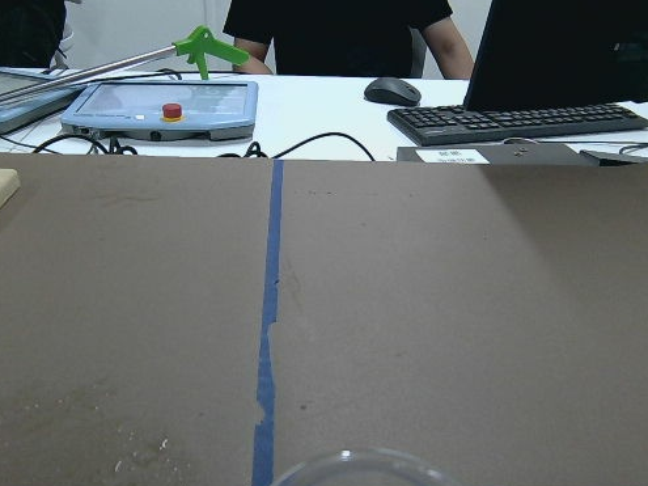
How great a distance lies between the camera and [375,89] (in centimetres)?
113.0

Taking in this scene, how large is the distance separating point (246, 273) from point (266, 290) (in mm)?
25

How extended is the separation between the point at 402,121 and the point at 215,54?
38.2 cm

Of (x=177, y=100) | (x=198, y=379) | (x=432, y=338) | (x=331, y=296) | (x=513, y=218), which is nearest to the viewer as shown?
(x=198, y=379)

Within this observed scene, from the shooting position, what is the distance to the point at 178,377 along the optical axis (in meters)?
0.35

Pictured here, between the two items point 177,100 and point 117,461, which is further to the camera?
point 177,100

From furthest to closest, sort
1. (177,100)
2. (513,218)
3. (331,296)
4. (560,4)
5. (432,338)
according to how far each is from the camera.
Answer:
(177,100) > (560,4) > (513,218) > (331,296) > (432,338)

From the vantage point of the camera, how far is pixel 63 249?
1.494 feet

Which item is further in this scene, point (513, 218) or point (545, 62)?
point (545, 62)

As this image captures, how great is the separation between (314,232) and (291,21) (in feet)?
3.75

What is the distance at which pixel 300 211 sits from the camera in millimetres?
528

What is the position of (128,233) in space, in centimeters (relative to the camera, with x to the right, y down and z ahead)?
(-15.6, -0.7, 48.0)

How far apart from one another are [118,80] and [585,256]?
2.846ft

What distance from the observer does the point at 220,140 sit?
924 millimetres

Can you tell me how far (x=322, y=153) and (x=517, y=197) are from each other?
1.277 ft

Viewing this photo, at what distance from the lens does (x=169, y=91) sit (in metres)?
1.04

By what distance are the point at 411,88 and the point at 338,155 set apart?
1.038ft

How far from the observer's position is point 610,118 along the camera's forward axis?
105.7 cm

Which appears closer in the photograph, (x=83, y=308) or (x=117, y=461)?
(x=117, y=461)

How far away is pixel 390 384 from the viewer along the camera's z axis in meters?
0.35

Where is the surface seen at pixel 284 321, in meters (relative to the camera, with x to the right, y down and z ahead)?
(-0.026, 0.051, 0.397)

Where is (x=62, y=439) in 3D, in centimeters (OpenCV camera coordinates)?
(-13.2, 9.9, 30.4)

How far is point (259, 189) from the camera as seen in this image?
22.12 inches
